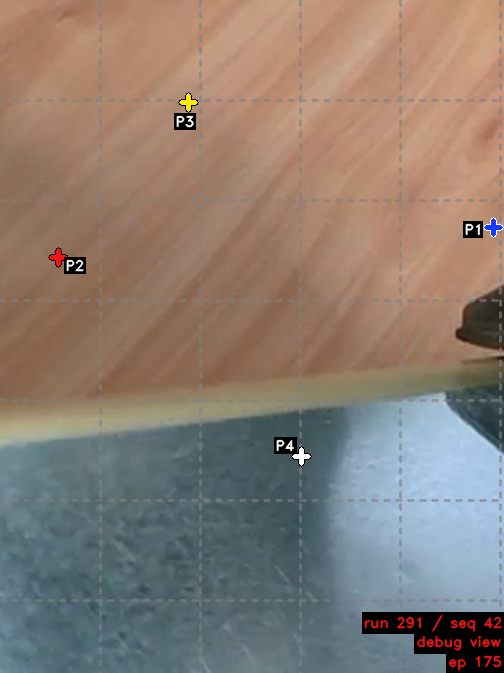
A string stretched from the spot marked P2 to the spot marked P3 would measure 1.4 inches.
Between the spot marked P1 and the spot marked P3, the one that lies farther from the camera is the spot marked P1.
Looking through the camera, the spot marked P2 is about 6.0 inches away.
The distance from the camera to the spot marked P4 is 6.5 inches.
